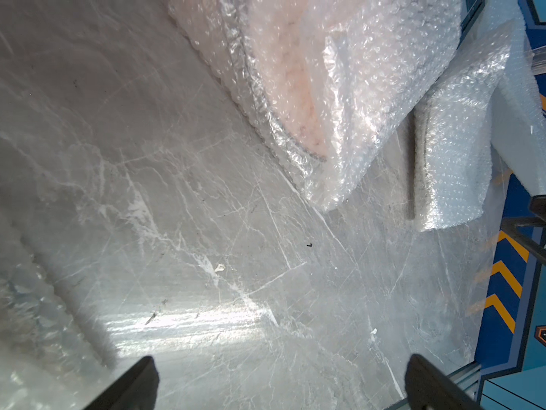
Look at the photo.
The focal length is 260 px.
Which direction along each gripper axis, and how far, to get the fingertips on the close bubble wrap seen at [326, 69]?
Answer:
2.4 centimeters right, 9.6 centimeters up and 10.3 centimeters forward
